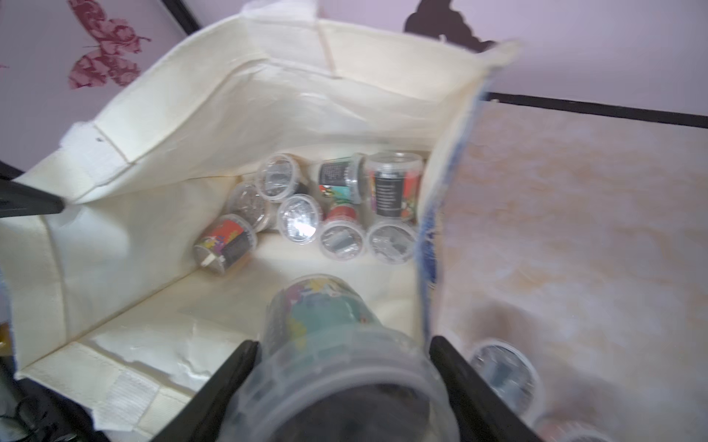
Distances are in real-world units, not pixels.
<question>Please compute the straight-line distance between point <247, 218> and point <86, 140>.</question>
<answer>About 9 inches</answer>
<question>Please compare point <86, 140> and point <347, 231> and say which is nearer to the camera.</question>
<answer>Point <86, 140></answer>
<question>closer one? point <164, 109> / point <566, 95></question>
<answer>Point <164, 109></answer>
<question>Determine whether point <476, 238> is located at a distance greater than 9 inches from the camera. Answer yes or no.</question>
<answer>Yes</answer>
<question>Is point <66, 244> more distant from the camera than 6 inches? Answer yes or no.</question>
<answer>Yes</answer>
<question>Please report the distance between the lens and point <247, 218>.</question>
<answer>About 15 inches</answer>
